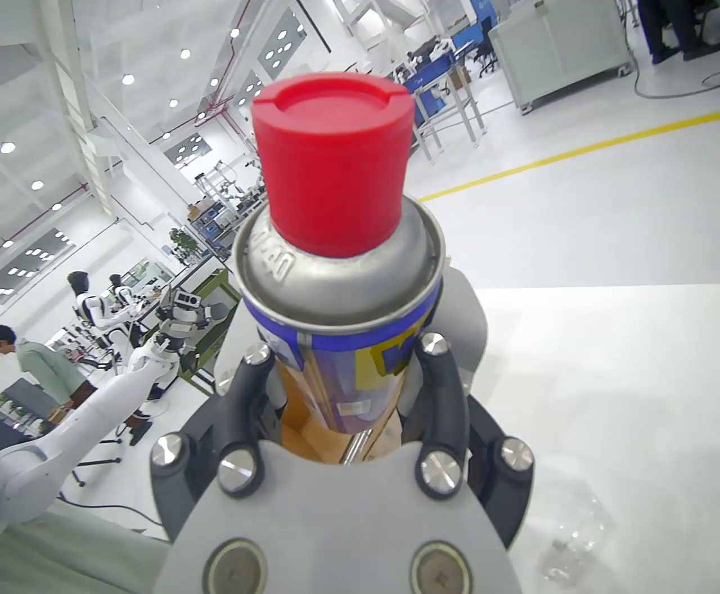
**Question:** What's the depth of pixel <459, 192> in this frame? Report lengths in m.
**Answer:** 2.29

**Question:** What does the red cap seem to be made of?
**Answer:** The red cap seems to be made of plastic.

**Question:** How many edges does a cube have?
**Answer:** Twelve edges

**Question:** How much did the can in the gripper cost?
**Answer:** I can't tell what it cost, because the photo doesn't show its price.

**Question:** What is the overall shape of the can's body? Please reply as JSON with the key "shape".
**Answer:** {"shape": "cylinder"}

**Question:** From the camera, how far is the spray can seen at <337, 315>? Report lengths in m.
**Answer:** 0.07

